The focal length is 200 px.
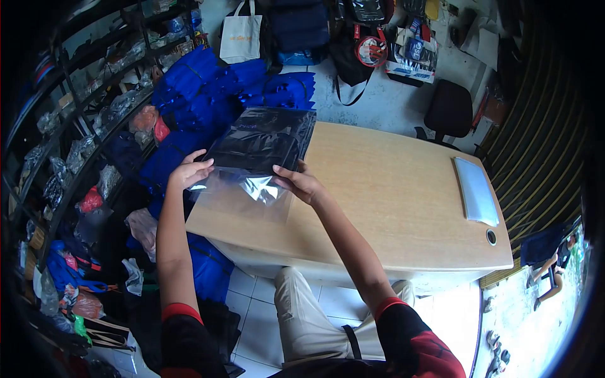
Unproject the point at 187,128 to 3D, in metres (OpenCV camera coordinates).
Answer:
(-0.744, -0.456, 1.063)

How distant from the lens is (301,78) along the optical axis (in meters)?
0.992

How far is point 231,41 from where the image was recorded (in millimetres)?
978

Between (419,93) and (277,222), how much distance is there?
1.502 m

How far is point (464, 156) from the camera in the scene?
2.383ft

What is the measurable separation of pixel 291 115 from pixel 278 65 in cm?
94.6

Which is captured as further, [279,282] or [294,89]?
[294,89]

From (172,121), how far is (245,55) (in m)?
0.684

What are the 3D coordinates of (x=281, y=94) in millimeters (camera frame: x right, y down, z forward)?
(-90, -507, 851)

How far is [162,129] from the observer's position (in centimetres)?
96.8

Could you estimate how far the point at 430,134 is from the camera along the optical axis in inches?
56.94

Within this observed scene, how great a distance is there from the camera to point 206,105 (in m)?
1.032

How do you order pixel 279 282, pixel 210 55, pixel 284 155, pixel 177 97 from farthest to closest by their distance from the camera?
pixel 210 55 → pixel 177 97 → pixel 279 282 → pixel 284 155

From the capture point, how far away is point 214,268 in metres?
0.897

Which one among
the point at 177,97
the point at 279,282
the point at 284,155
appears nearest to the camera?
the point at 284,155

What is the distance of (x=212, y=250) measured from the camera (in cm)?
82.8

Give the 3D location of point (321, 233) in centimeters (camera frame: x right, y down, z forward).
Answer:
(5.6, 9.3, 50.0)

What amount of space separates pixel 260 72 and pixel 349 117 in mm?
870

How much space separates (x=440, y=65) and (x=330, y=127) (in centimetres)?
117.4

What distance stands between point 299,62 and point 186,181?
118.5 cm

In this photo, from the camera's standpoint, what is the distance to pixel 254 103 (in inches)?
36.38

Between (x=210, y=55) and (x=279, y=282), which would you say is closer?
(x=279, y=282)

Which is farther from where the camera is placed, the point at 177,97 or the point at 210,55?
the point at 210,55
